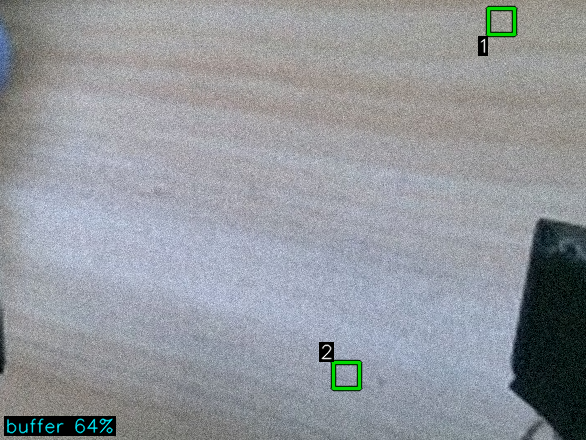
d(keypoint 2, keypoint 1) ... 10.0 cm
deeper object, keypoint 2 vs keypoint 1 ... keypoint 1
